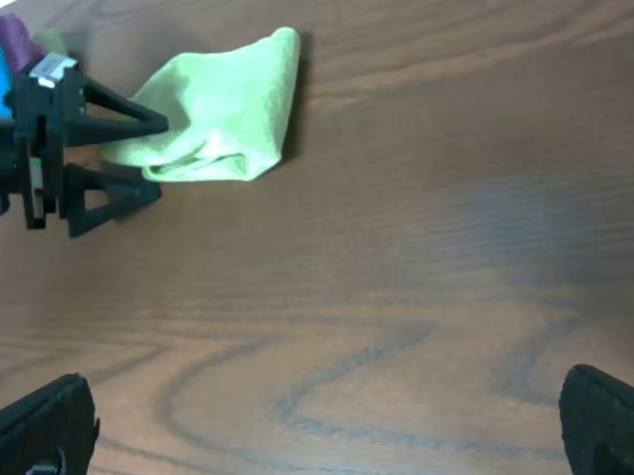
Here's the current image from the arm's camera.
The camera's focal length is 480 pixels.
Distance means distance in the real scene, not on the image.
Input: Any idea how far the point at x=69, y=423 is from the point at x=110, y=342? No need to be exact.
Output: 322 mm
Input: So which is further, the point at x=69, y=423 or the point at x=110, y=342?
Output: the point at x=110, y=342
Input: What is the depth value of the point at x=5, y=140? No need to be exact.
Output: 322 mm
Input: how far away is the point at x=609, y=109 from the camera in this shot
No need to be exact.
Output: 289 mm
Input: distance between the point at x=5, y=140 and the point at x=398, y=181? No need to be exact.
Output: 268 mm
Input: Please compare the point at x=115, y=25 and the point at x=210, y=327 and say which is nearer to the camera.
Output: the point at x=210, y=327
